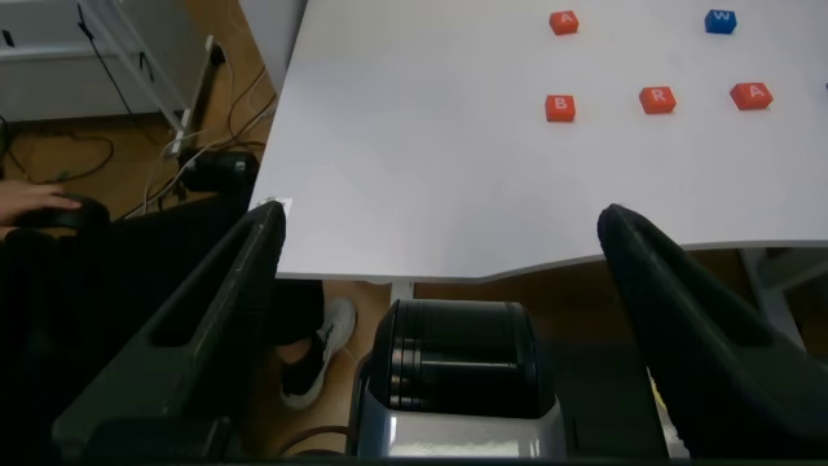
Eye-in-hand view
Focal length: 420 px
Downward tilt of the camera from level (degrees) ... 60 deg
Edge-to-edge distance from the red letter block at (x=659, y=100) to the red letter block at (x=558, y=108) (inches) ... 3.4in
